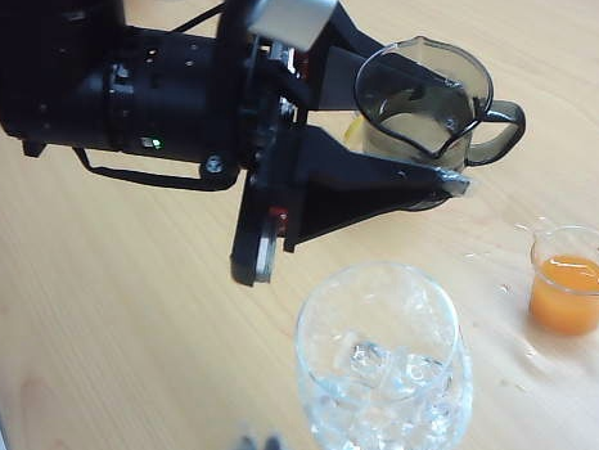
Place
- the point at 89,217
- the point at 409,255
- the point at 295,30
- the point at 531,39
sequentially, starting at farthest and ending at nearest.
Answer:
1. the point at 531,39
2. the point at 89,217
3. the point at 409,255
4. the point at 295,30

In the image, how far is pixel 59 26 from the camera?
0.22 m

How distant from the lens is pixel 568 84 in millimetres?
603

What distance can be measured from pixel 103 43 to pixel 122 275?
33.7cm

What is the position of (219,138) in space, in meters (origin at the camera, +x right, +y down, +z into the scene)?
(-0.033, -0.036, 0.242)

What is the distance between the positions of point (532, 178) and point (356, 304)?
34.3cm

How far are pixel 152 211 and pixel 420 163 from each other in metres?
0.40

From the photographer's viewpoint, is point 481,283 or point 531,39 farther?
point 531,39

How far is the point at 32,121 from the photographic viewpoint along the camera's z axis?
24.6cm

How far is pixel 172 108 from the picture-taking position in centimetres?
23.8

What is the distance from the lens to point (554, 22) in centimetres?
67.8

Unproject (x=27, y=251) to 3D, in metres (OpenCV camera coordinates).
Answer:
(-0.267, 0.026, 0.586)

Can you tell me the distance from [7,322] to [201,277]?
0.18 metres

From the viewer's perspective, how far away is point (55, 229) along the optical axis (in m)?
0.60

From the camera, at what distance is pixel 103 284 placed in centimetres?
53.9

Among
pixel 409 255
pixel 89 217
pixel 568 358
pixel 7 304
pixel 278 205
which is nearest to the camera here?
pixel 278 205

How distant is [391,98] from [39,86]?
5.80 inches

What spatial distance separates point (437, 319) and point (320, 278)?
25.7 centimetres

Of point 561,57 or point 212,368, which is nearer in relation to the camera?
point 212,368

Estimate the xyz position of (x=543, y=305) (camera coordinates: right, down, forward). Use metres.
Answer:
(0.175, 0.058, 0.416)

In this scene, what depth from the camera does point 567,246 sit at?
0.44 metres

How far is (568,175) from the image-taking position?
52.2 centimetres

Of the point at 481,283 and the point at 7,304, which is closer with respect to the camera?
the point at 481,283
